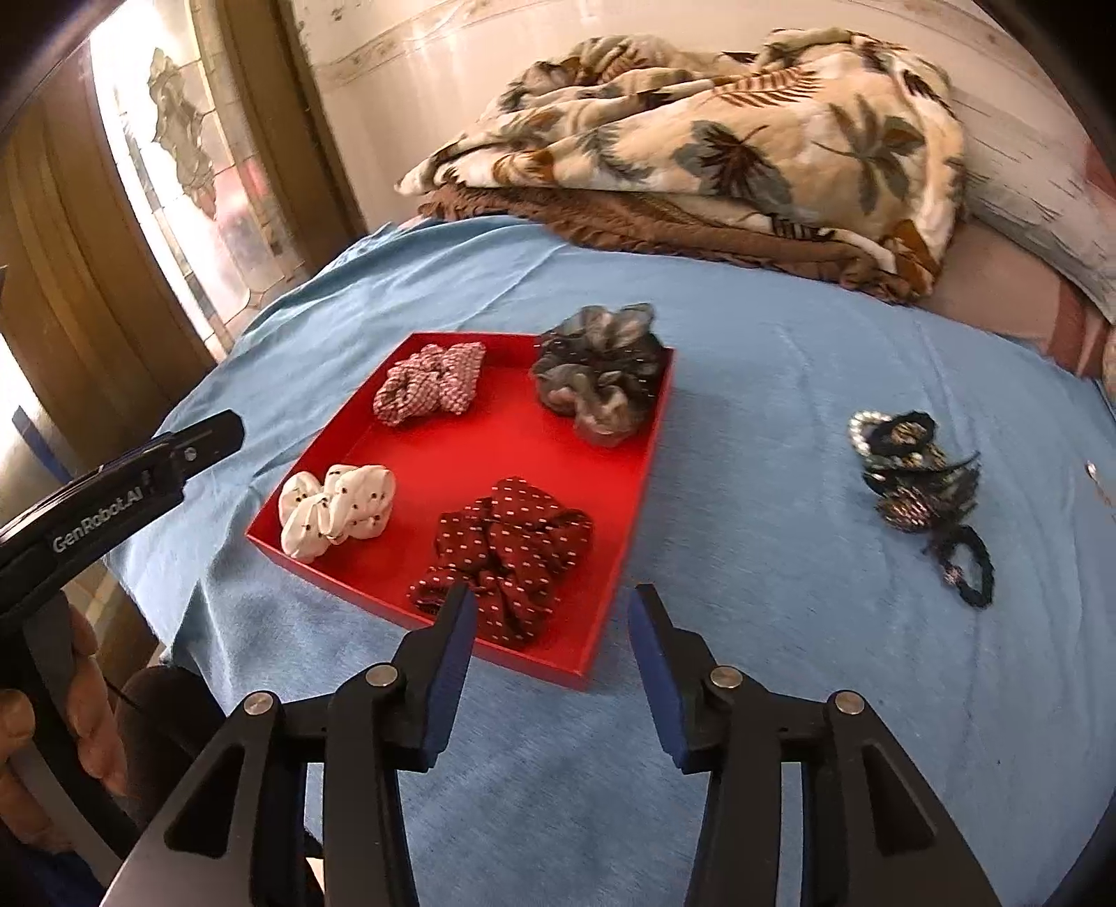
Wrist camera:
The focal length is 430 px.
Is a red tray in the frame? (Y/N)

Y

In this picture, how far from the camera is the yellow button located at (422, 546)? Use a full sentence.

I can't tell, because I don't see any yellow button.

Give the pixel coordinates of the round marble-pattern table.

The camera can't see the round marble-pattern table from here.

Point to a dark red dotted scrunchie, then give the depth in cm.

(505, 550), 20.0 centimetres

Point to the blue sheet.

(801, 628)

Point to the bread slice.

I don't see any bread slice in this image.

Can you see a grey scrunchie? (Y/N)

Y

